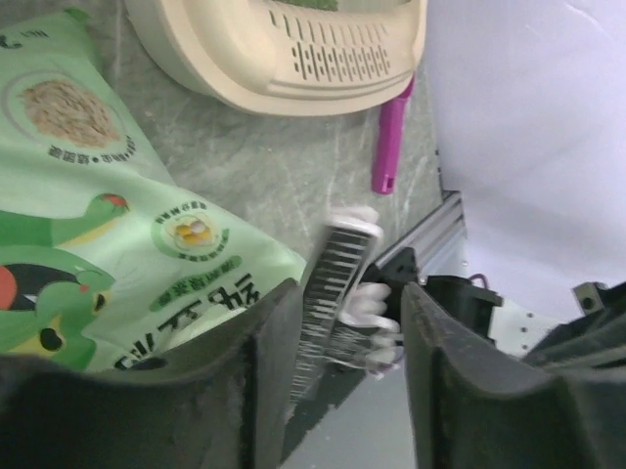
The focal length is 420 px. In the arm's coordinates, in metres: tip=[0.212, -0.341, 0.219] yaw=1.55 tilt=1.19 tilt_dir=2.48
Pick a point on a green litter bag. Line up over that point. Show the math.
Green litter bag: pixel (100, 254)
Going straight down, the gripper lands at: (158, 262)
Gap right in the picture ≈ -0.028 m
Gap up in the picture ≈ 0.006 m
Picture right, in the arm's axes = (cos(yaw), sin(yaw)) = (cos(1.55), sin(1.55)) = (0.021, 1.000)
Picture up, in the arm's axes = (-sin(yaw), cos(yaw)) = (-1.000, 0.021)
Move = gap right × picture right + gap up × picture up = -0.028 × (0.021, 1.000) + 0.006 × (-1.000, 0.021) = (-0.007, -0.028) m
New position = tip + move = (0.212, -0.341) + (-0.007, -0.028) = (0.205, -0.369) m
Distance to move = √((-0.007)² + (-0.028)²) = 0.029 m
Lined up before the move (within 0.02 m)? 0.029 ≥ 0.02, so no
